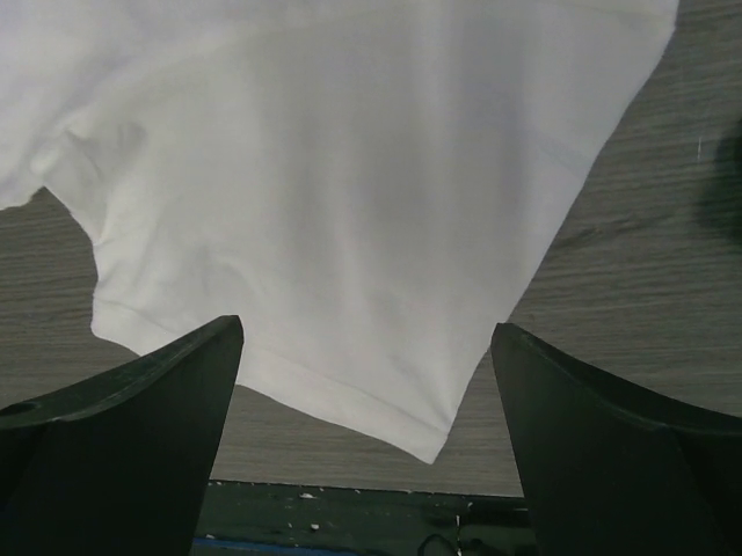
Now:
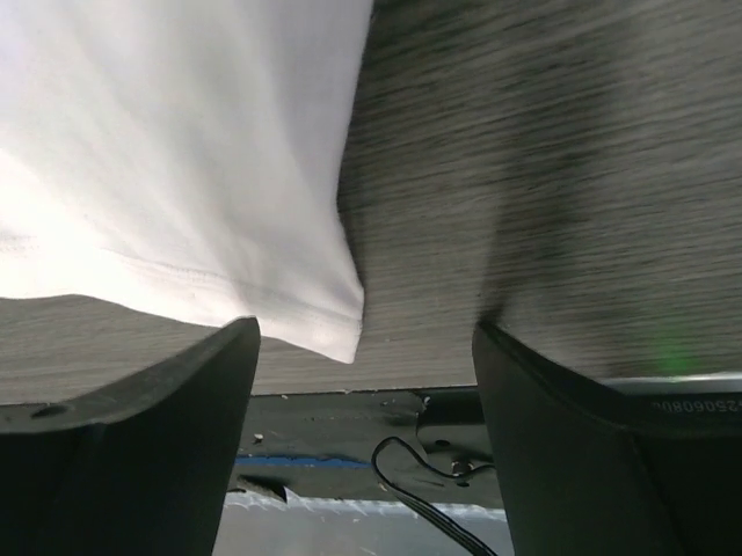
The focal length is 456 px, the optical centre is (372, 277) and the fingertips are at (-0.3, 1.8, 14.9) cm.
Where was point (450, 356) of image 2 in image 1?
[498, 471]
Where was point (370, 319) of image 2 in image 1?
[451, 437]
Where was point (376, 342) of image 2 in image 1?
[448, 454]
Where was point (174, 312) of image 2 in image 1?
[314, 410]
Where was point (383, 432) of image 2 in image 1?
[426, 531]
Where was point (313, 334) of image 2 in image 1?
[408, 442]
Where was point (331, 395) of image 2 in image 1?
[395, 493]
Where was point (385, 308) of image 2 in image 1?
[464, 431]
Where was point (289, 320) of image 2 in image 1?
[397, 426]
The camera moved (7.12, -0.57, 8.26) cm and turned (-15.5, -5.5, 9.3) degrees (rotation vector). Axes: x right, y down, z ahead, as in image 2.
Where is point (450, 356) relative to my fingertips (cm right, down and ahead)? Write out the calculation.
Match in image 1: (498, 471)
Lens distortion: small
With the camera's turn undone = (498, 471) rotated by (15.5, 5.5, -9.3) degrees = (555, 317)
Shift in x = 555 − 450 = 105 px
Pixels from centre = 555 − 372 = 183 px
Depth = (focal length × move right − pixels from centre × move ahead) ÷ shift = (456 × 7.12 − 183 × 8.26) ÷ 105 = (3246.72 − 1511.58) ÷ 105 = 1735.14 ÷ 105 = 16.5 cm
Right of the camera = (x − centre x) × depth ÷ focal length = (450 − 372) × 16.5 ÷ 456 = 2.8 cm
Down from the camera = (y − centre y) × depth ÷ focal length = (356 − 277) × 16.5 ÷ 456 = 2.9 cm
From the fingertips = (right, down, depth) − fingertips = (2.8, 2.9, 16.5) − (-0.3, 1.8, 14.9) = (3.1, 1.1, 1.6) cm
Between the fingers? no
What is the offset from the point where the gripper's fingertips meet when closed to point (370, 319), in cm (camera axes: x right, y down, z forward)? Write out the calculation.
Match in image 1: (451, 437)
Lens distortion: small
With the camera's turn undone = (451, 437) rotated by (15.5, 5.5, -9.3) degrees = (506, 292)
Shift in x = 506 − 370 = 136 px
Pixels from centre = 506 − 372 = 134 px
Depth = (focal length × move right − pixels from centre × move ahead) ÷ shift = (456 × 7.12 − 134 × 8.26) ÷ 136 = (3246.72 − 1106.84) ÷ 136 = 2139.88 ÷ 136 = 15.7 cm
Right of the camera = (x − centre x) × depth ÷ focal length = (370 − 372) × 15.7 ÷ 456 = -0.1 cm
Down from the camera = (y − centre y) × depth ÷ focal length = (319 − 277) × 15.7 ÷ 456 = 1.4 cm
From the fingertips = (right, down, depth) − fingertips = (-0.1, 1.4, 15.7) − (-0.3, 1.8, 14.9) = (0.2, -0.4, 0.8) cm
Between the fingers? maybe
